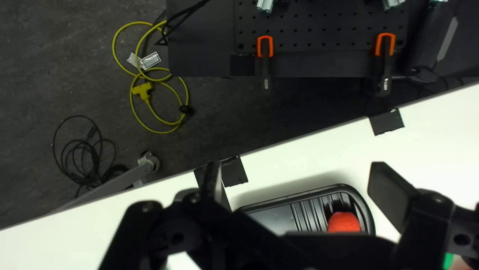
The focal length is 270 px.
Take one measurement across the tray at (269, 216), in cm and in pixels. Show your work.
Real size ≈ 23.0 cm
Edges: (238, 208), (369, 209)
Apparent size = √((369 − 238)² + (209 − 208)²) = 131 px
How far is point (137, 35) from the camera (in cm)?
140.3
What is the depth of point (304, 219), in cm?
52.8
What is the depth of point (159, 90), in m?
1.431
